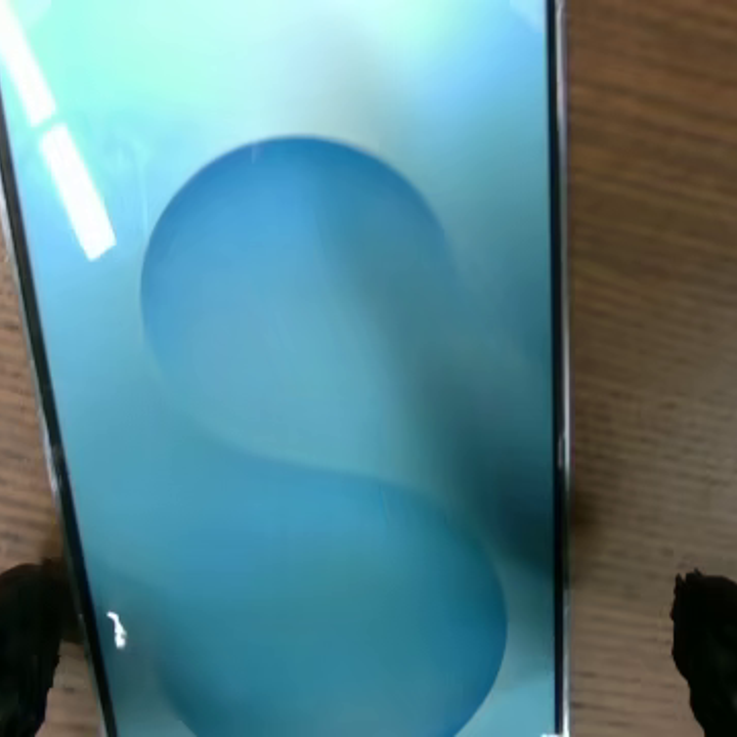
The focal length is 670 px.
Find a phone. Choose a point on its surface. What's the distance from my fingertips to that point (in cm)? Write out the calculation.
Where the fingertips would meet: pixel (373, 606), depth ≈ 9.5 cm
Phone: pixel (281, 160), depth ≈ 8.7 cm
Ahead = object depth - fingertip depth = 8.7 - 9.5 = -0.8 cm
Right of the fingertips ≈ -1.2 cm
Down from the fingertips ≈ -6.1 cm
Straight-line distance = √(ahead² + right² + down²) = √((-0.8)² + (-1.2)² + (-6.1)²) = 6.3 cm
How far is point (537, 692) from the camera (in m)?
0.112
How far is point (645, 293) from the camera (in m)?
0.101
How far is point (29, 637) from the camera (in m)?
0.088
